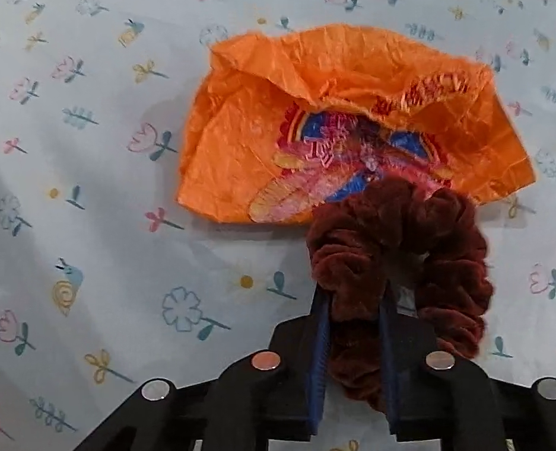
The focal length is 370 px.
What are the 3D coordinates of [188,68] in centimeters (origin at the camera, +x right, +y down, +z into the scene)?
(-4.7, -7.5, 16.5)

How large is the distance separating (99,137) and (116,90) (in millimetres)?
26

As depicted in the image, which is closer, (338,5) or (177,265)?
(177,265)

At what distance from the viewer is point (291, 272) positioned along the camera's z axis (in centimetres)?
13.8

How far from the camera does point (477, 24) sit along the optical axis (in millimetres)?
187

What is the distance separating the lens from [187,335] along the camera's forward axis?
130 millimetres

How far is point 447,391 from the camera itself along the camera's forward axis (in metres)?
0.07

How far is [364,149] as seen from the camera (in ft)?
0.49

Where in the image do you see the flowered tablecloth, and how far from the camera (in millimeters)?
[55, 108], 157 millimeters

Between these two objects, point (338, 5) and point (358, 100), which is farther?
point (338, 5)

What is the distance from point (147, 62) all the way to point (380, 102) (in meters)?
0.12

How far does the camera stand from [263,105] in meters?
0.14

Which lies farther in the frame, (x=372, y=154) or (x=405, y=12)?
(x=405, y=12)

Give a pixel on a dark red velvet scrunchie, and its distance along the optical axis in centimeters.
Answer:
(402,253), 13.6 centimeters

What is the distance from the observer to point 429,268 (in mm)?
124

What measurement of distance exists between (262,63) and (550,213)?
0.16m

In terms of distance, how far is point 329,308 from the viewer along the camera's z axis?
108 mm

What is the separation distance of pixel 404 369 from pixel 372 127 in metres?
0.11

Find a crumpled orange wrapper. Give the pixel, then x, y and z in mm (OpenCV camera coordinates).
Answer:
(292, 108), at (5, -48, 145)

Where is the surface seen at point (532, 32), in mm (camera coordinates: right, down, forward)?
(179, -141, 190)
